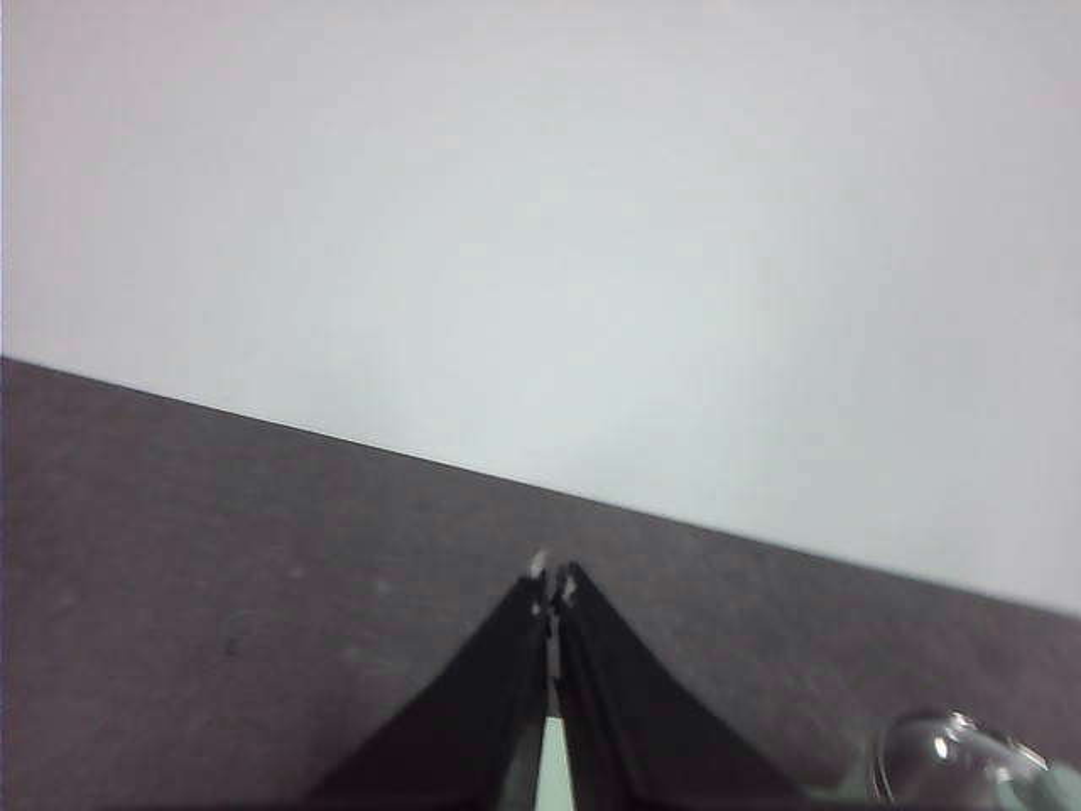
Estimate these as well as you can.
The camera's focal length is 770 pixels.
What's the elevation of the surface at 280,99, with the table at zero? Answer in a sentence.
Its height is 0.29 metres.
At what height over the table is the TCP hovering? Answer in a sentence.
The drop is 0.33 metres.
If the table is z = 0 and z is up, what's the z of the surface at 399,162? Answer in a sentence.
Its height is 0.27 metres.
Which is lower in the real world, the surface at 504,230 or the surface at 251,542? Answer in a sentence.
It's the surface at 251,542.
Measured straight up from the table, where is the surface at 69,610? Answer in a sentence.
It's 0.00 metres up.
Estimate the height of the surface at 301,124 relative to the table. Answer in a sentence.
Its height is 0.27 metres.
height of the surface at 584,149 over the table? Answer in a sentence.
It's 0.33 metres up.
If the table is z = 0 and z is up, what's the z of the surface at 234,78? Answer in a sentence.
Its height is 0.29 metres.
